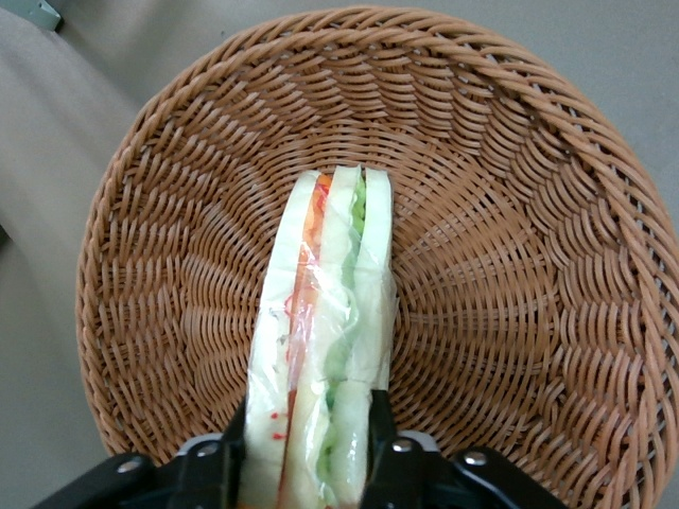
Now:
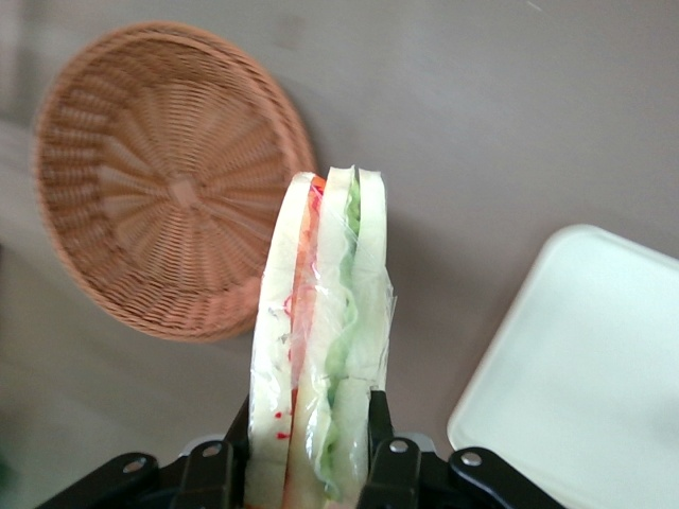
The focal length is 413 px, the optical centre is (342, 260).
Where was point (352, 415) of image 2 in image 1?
moved
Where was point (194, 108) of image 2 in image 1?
[421, 191]
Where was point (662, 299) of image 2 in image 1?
out of view
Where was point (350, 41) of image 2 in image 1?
out of view
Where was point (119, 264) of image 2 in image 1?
[169, 372]
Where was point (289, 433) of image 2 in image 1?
moved
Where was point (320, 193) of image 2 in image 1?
moved
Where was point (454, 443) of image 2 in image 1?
out of view
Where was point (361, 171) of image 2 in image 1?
moved
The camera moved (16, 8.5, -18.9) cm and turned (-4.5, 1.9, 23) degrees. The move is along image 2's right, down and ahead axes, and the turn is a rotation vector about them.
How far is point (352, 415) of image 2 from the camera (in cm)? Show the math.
Match in image 1: it moved, so can't triangulate
Depth ≈ 13.7 cm
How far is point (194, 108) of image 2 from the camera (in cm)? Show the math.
Match in image 1: (421, 191)
Lens distortion: small
With the camera's turn undone = (421, 191) rotated by (4.5, -1.9, -23) degrees = (368, 135)
Shift in x = 368 - 194 = 174 px
Pixels from centre = 368 - 342 = 26 px
Depth = (focal length * move right - pixels from centre * move ahead) / shift = (413 * 16 - 26 * (-18.9)) / 174 = (6608 - (-491.4)) / 174 = 7099.4 / 174 = 40.8 cm
